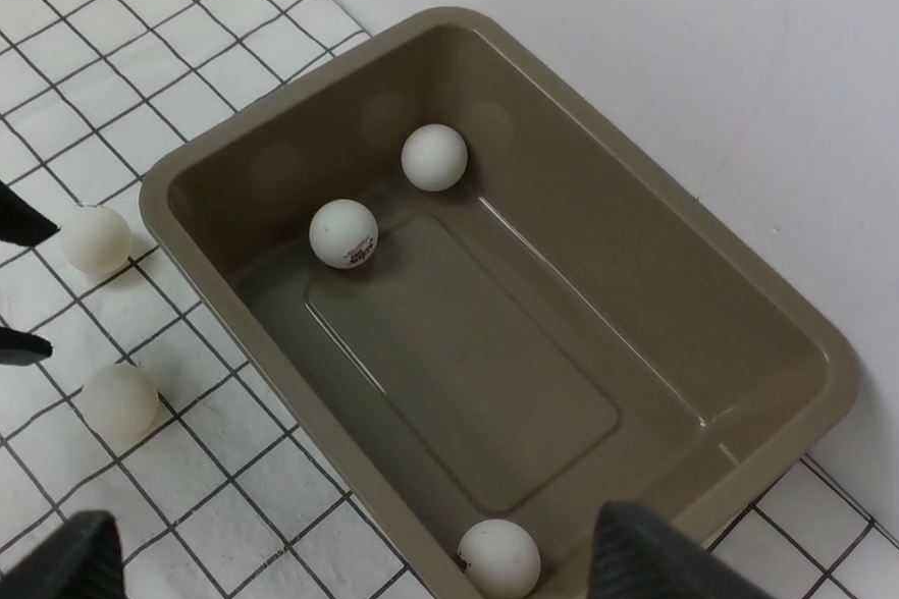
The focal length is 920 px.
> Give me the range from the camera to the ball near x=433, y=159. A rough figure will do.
Looks like 55 cm.
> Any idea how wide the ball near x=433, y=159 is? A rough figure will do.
Probably around 4 cm.
